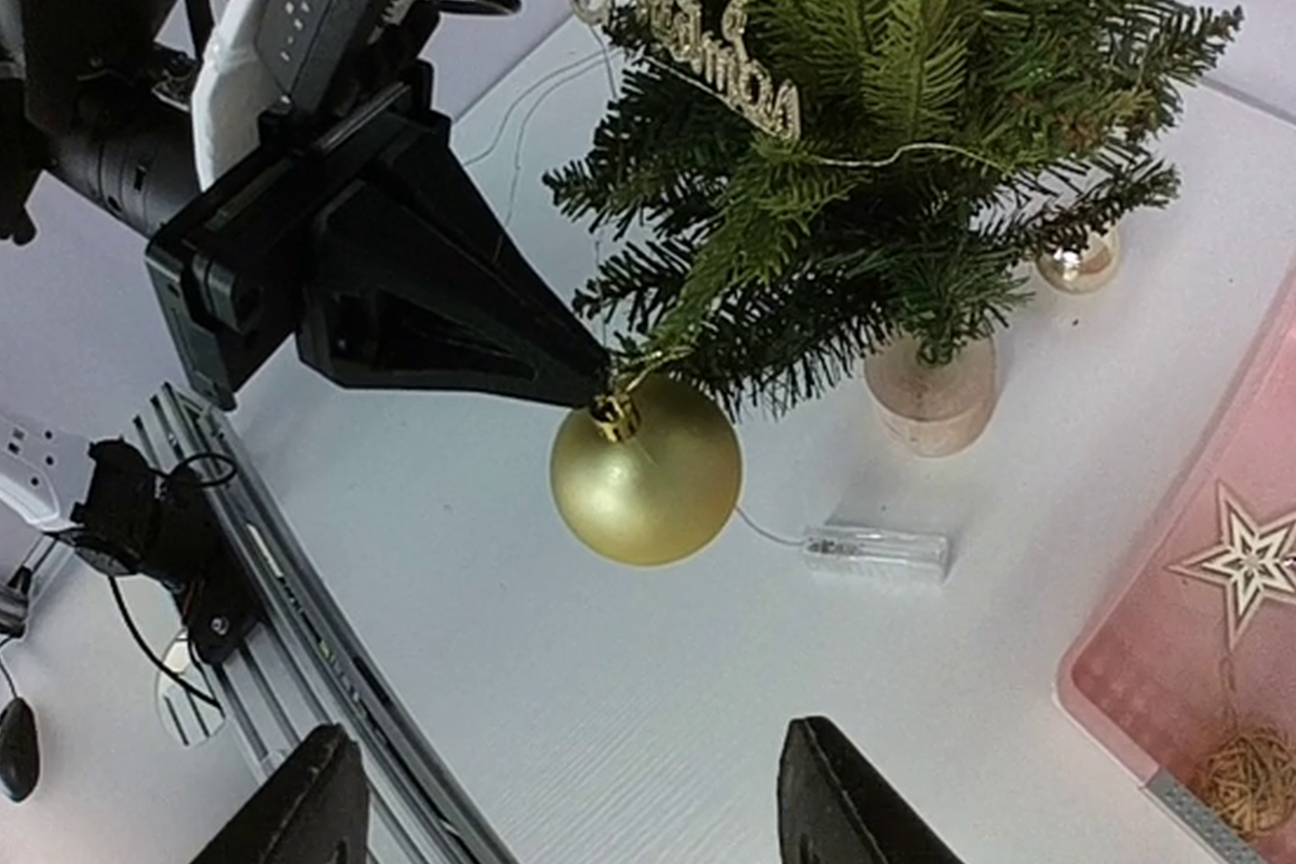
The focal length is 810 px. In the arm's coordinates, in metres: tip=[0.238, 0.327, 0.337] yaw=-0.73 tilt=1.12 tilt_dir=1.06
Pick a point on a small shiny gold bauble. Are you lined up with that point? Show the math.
Small shiny gold bauble: at (644, 461)
Where the gripper would land if lowered straight down: (846, 810)
Gap right in the picture ≈ -0.016 m
Gap up in the picture ≈ 0.088 m
Picture right, in the arm's axes = (cos(yaw), sin(yaw)) = (cos(-0.73), sin(-0.73)) = (0.745, -0.667)
Picture up, in the arm's axes = (-sin(yaw), cos(yaw)) = (0.667, 0.745)
Move = gap right * picture right + gap up * picture up = -0.016 * (0.745, -0.667) + 0.088 * (0.667, 0.745) = (0.047, 0.076) m
Goal = tip + move = (0.238, 0.327) + (0.047, 0.076) = (0.285, 0.403) m
Distance to move = sqrt(0.047^2 + 0.076^2) = 0.089 m
Lined up (within 0.02 m)? 0.089 >= 0.02, so no
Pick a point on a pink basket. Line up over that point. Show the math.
Pink basket: at (1139, 682)
Where the gripper would land if lowered straight down: (846, 810)
Gap right in the picture ≈ 0.159 m
Gap up in the picture ≈ 0.032 m
Picture right, in the arm's axes = (cos(yaw), sin(yaw)) = (cos(-0.73), sin(-0.73)) = (0.745, -0.667)
Picture up, in the arm's axes = (-sin(yaw), cos(yaw)) = (0.667, 0.745)
Move = gap right * picture right + gap up * picture up = 0.159 * (0.745, -0.667) + 0.032 * (0.667, 0.745) = (0.140, -0.082) m
Goal = tip + move = (0.238, 0.327) + (0.140, -0.082) = (0.378, 0.245) m
Distance to move = sqrt(0.140^2 + (-0.082)^2) = 0.162 m
Lined up to begin with (within 0.02 m)? 0.162 >= 0.02, so no
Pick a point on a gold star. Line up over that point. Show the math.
Gold star: at (1254, 564)
Where the gripper would land if lowered straight down: (846, 810)
Gap right in the picture ≈ 0.240 m
Gap up in the picture ≈ 0.072 m
Picture right, in the arm's axes = (cos(yaw), sin(yaw)) = (cos(-0.73), sin(-0.73)) = (0.745, -0.667)
Picture up, in the arm's axes = (-sin(yaw), cos(yaw)) = (0.667, 0.745)
Move = gap right * picture right + gap up * picture up = 0.240 * (0.745, -0.667) + 0.072 * (0.667, 0.745) = (0.227, -0.106) m
Goal = tip + move = (0.238, 0.327) + (0.227, -0.106) = (0.465, 0.221) m
Distance to move = sqrt(0.227^2 + (-0.106)^2) = 0.251 m
Lined up to begin with (within 0.02 m)? 0.251 >= 0.02, so no
